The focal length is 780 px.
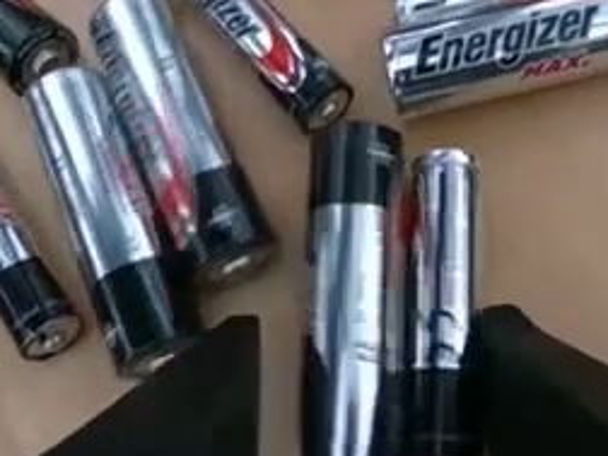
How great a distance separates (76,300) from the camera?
0.390ft

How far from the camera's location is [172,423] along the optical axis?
72 mm

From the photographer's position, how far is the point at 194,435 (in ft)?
0.23

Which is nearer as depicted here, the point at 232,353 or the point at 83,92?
the point at 232,353

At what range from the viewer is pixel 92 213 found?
0.374 feet

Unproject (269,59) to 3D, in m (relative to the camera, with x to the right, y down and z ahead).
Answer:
(-0.005, -0.026, 0.119)

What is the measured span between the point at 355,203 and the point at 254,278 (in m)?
0.02

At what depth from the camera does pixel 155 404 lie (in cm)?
7.6

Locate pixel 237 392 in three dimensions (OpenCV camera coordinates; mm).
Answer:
(-7, 17, 83)

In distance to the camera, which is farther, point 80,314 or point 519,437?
point 80,314

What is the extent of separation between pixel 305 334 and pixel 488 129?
0.04 meters

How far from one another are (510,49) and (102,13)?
0.06 meters

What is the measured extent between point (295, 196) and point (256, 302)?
0.056 feet

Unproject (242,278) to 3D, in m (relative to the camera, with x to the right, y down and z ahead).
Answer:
(-0.009, 0.007, 0.116)

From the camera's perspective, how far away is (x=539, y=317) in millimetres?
105

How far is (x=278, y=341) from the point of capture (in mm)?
112

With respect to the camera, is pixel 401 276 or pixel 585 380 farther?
pixel 401 276

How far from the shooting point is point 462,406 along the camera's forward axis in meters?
0.10

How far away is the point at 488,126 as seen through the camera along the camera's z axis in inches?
4.54

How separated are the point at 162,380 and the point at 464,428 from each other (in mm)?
41

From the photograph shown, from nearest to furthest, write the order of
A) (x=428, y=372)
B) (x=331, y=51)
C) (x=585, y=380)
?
1. (x=585, y=380)
2. (x=428, y=372)
3. (x=331, y=51)

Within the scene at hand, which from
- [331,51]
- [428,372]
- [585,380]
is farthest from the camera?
[331,51]

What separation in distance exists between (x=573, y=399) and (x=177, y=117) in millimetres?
70
